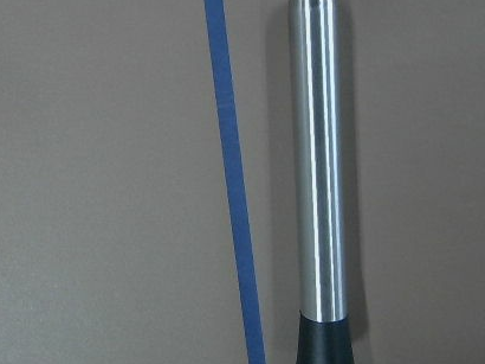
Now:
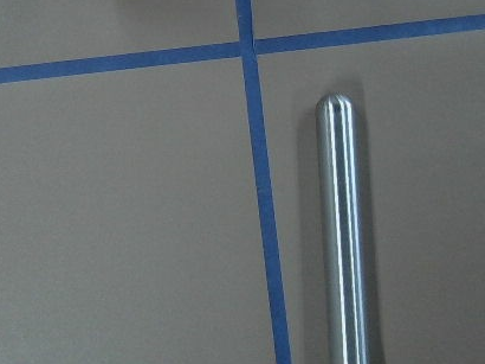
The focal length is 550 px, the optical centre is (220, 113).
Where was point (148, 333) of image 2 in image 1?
[92, 269]
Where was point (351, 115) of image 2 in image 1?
[332, 11]
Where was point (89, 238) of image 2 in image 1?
[18, 163]
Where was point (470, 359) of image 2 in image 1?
[463, 296]
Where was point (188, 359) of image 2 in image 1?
[140, 298]
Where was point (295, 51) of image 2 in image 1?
out of view
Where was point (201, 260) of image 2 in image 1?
[152, 186]
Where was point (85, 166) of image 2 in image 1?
[8, 77]
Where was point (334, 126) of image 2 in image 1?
[310, 25]
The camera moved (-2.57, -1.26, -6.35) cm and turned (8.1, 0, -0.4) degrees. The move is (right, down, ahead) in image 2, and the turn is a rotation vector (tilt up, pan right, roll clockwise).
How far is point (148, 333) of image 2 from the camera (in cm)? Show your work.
Same point in image 1: (92, 269)
Lens distortion: small
Corrected for the turn = (92, 269) rotated by (-8.1, 0, 0.4) degrees = (84, 356)
Shift in x = 84 - 148 = -64 px
Pixels from centre = 84 - 220 = -136 px
Depth = (focal length · move right - pixels from centre · move ahead) / shift = (550 · (-2.57) - (-136) · (-6.35)) / (-64) = (-1413.5 - 863.6) / (-64) = -2277.1 / (-64) = 35.6 cm
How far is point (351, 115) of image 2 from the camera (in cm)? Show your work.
Same point in image 1: (332, 11)
Lens distortion: small
Corrected for the turn = (332, 11) rotated by (-8.1, 0, 0.4) degrees = (331, 91)
Shift in y = 91 - 115 = -24 px
Pixels from centre = 91 - 113 = -22 px
Depth = (focal length · move down - pixels from centre · move ahead) / shift = (550 · (-1.26) - (-22) · (-6.35)) / (-24) = (-693 - 139.7) / (-24) = -832.7 / (-24) = 34.7 cm
